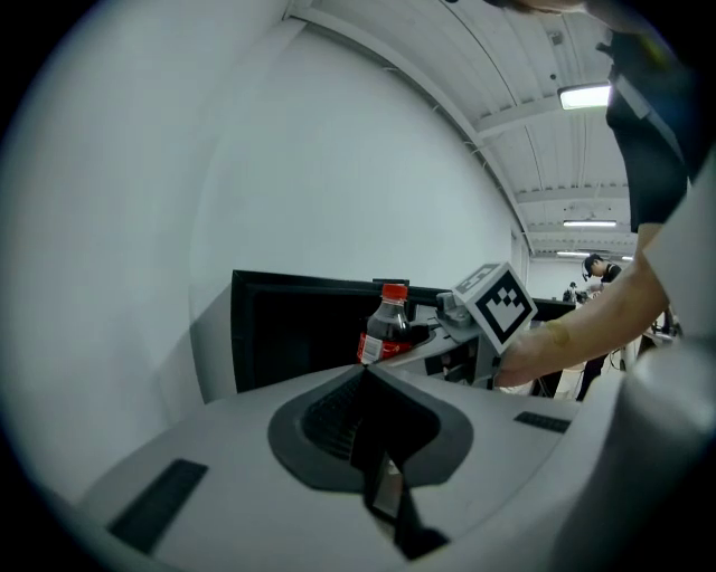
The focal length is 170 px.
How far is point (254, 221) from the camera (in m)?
0.549
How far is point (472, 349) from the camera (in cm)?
14.6
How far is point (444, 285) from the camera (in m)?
1.255
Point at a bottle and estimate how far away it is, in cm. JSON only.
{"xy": [386, 336], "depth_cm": 17.5}
